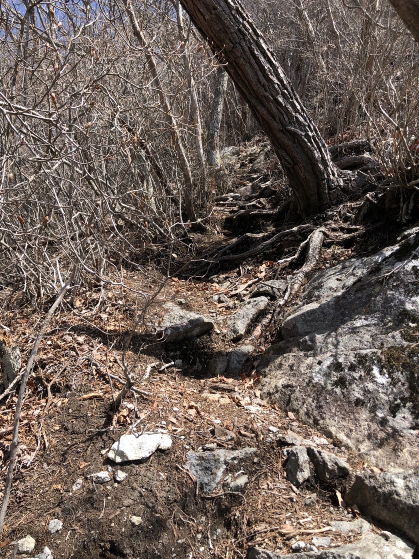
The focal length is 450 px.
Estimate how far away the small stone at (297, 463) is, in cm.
288.5
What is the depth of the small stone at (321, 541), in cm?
245.5
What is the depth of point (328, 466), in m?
2.809
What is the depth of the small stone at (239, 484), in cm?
284.2
